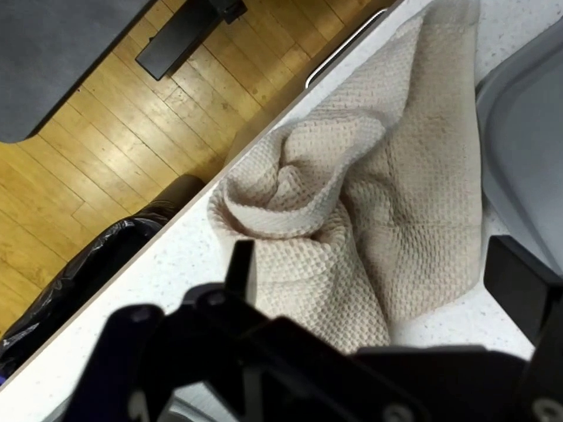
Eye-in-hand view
The depth of the dark board @ (12, 58) is 30.1 centimetres.
In this photo, of the black bag @ (76, 287) and the floor @ (105, 153), the one closer to the camera is the black bag.
In camera coordinates, the spot at (16, 367) has a depth of 74.0 centimetres.
Relative to the spot at (413, 400), the spot at (538, 94) is further back by 20.8 centimetres.
The distance separating the dark board @ (12, 58) and the floor @ (105, 153) is roughly 86.9 centimetres.
The segment joining the black bag @ (76, 287) and the spot at (82, 350) has a length of 47.3 centimetres.
The extra depth of the spot at (82, 350) over the spot at (472, 21) is 5.8 centimetres.
